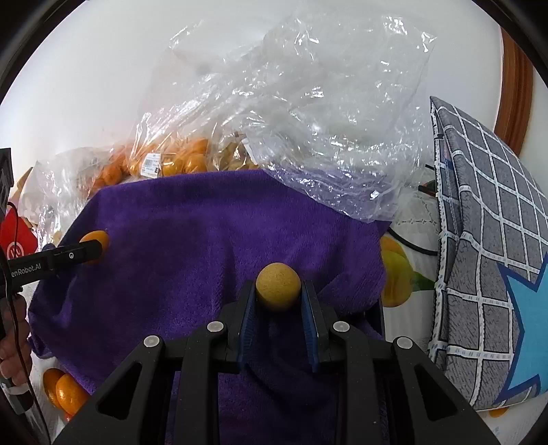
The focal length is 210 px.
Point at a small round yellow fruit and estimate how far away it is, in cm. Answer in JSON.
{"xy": [278, 283], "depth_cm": 10.9}
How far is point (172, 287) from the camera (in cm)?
14.8
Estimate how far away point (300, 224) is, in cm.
17.2
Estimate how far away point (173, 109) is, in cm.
25.7
